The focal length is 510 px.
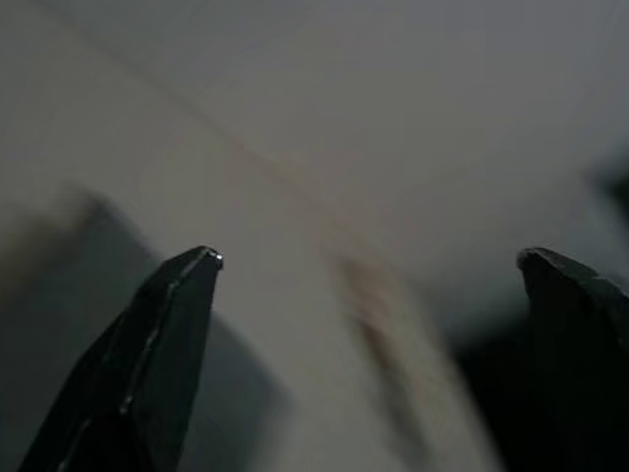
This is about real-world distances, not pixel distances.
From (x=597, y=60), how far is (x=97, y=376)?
955mm

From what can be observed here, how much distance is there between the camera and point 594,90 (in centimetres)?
85.2

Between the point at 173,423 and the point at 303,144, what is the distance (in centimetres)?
80.2

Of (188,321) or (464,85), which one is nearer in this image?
(188,321)

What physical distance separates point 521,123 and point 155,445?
2.993ft

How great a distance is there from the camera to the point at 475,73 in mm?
818

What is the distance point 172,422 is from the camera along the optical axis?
3.35 inches

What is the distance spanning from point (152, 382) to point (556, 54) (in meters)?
0.91

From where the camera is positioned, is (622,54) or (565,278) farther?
(622,54)

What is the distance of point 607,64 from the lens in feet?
2.72

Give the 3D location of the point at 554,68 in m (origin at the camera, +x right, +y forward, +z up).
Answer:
(0.398, 0.826, 0.279)

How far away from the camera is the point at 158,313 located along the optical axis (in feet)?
0.27

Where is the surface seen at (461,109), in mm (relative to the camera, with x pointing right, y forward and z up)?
(248, 849, 214)

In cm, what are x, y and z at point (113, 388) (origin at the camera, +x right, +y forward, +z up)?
(-2.7, 7.1, -2.0)

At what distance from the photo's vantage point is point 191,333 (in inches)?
3.73

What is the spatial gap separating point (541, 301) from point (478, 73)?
80.0 centimetres

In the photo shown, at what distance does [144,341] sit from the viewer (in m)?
0.08

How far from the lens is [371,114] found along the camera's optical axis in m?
0.84

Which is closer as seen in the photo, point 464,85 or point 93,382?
point 93,382

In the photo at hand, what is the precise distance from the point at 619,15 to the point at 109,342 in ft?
3.15

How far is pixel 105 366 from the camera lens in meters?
0.07
